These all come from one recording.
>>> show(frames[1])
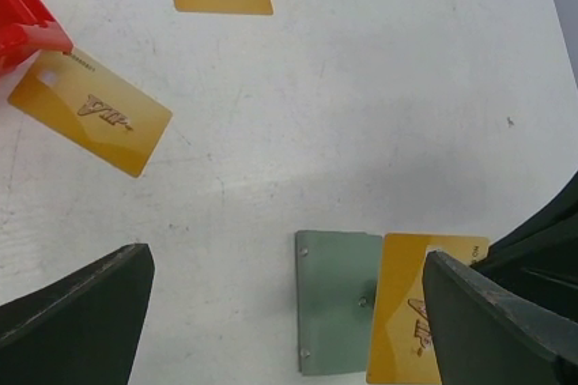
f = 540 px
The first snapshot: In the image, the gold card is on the left.
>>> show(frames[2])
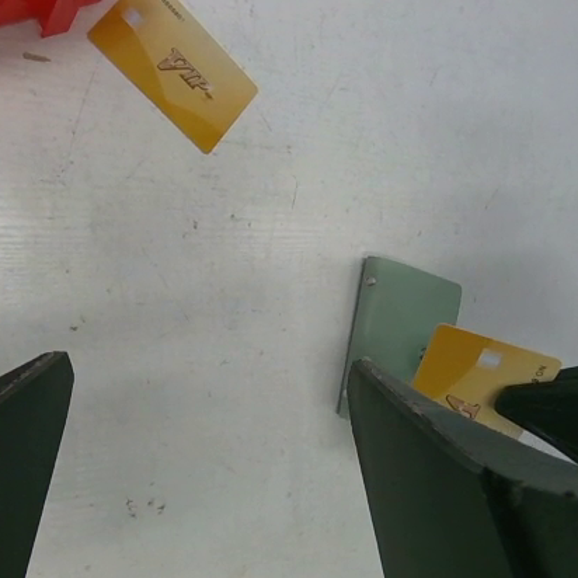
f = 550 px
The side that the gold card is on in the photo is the left.
